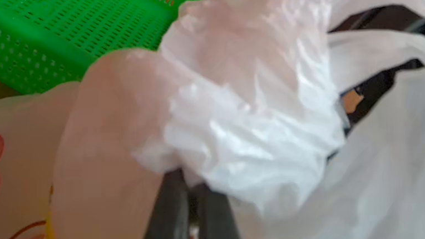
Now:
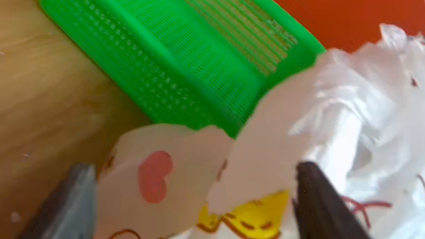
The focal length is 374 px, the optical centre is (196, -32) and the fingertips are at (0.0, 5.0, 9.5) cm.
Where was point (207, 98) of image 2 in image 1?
[72, 58]
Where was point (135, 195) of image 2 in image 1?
out of view
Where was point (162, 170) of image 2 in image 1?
out of view
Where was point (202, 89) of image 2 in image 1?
[66, 50]
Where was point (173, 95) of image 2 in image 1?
[38, 62]
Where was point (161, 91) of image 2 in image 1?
[24, 61]
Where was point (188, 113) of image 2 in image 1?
[61, 78]
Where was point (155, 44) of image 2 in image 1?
out of view
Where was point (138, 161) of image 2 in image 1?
out of view
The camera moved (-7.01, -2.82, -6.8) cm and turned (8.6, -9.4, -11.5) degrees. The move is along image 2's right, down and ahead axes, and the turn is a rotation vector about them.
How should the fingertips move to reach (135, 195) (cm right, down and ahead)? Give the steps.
Same point in image 1: out of view, so can't triangulate
Depth by eye ≈ 24.2 cm
Right of the camera ≈ -4.0 cm
Down from the camera ≈ 13.8 cm
Offset = (right, down, depth) - fingertips = (-4.0, 13.8, 24.2) - (0.0, 5.0, 9.5) = (-4.0, 8.8, 14.7) cm
If I closed now, would that point be between the fingertips? no
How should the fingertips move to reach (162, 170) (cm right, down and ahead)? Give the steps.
Same point in image 1: out of view, so can't triangulate
Depth by eye ≈ 24.9 cm
Right of the camera ≈ -2.3 cm
Down from the camera ≈ 12.6 cm
Offset = (right, down, depth) - fingertips = (-2.3, 12.6, 24.9) - (0.0, 5.0, 9.5) = (-2.3, 7.6, 15.4) cm
If I closed now, would that point be between the fingertips? no
